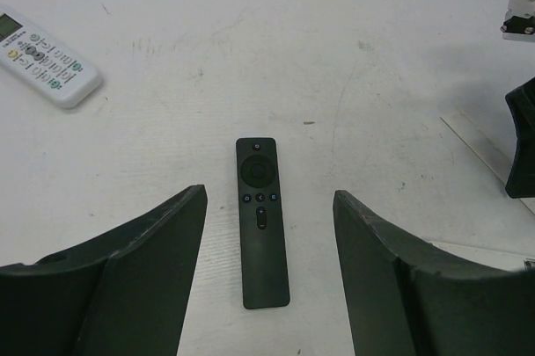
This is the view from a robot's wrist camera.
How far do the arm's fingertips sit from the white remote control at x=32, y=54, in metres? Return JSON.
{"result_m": 0.303}
